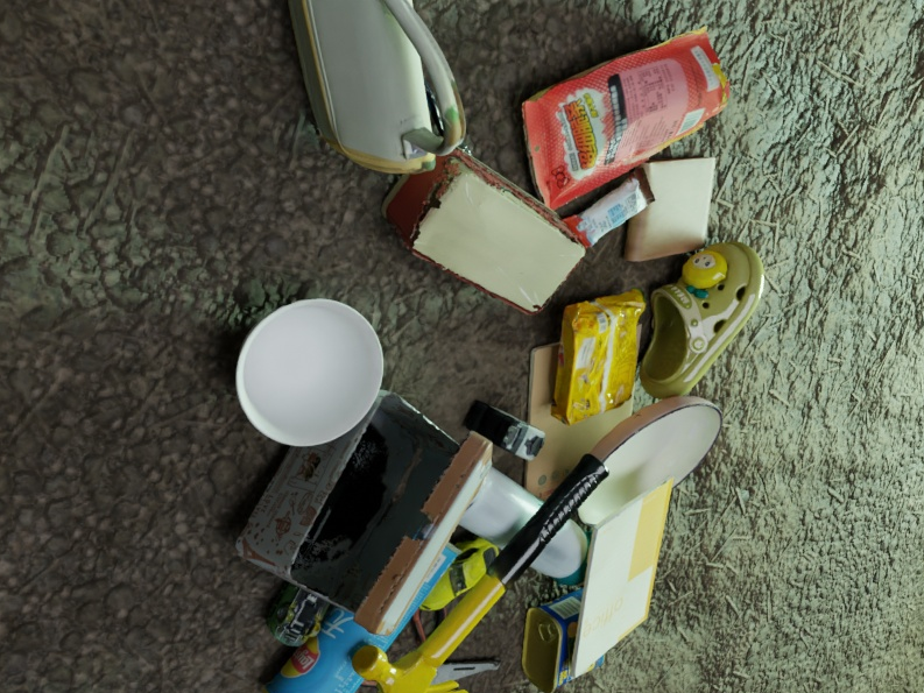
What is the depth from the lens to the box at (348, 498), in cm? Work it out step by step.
Edge pixels: (417, 409), (312, 592)
Real size across the line of sight ≈ 17.6 cm
Size in the image = √((417 − 312)² + (592 − 409)²) = 211 px
Focal length ≈ 1070 px
Distance from the camera = focal length × real size / size in the image = 1070 × 17.6 / 211 = 89.3 cm
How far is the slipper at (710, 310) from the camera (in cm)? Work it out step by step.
Edge pixels: (752, 248), (641, 385)
Real size across the line of sight ≈ 18.5 cm
Size in the image = √((752 − 641)² + (385 − 248)²) = 176 px
Distance from the camera = focal length × real size / size in the image = 1070 × 18.5 / 176 = 112.5 cm
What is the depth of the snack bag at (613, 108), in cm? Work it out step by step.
Edge pixels: (528, 159), (719, 64)
Real size across the line of sight ≈ 19.6 cm
Size in the image = √((719 − 528)² + (159 − 64)²) = 213 px
Distance from the camera = focal length × real size / size in the image = 1070 × 19.6 / 213 = 98.5 cm
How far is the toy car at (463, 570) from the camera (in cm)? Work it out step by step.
Edge pixels: (479, 537), (436, 611)
Real size across the line of sight ≈ 8.5 cm
Size in the image = √((479 − 436)² + (611 − 537)²) = 86 px
Distance from the camera = focal length × real size / size in the image = 1070 × 8.5 / 86 = 105.8 cm
